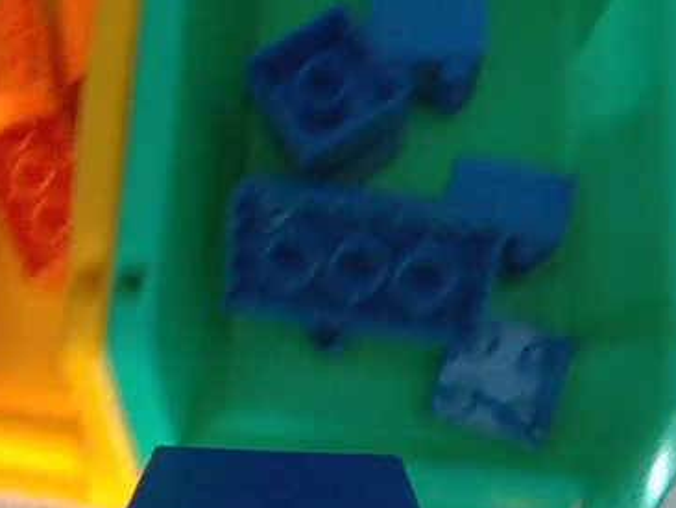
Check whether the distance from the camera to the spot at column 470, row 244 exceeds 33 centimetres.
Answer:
No.
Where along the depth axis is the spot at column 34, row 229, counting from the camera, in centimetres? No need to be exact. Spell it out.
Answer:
Twenty-one centimetres.
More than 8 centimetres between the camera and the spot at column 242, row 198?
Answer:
Yes.
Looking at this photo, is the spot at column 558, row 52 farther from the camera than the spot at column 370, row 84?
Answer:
Yes.
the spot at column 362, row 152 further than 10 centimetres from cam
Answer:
Yes.
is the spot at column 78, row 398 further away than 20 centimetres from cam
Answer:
No.
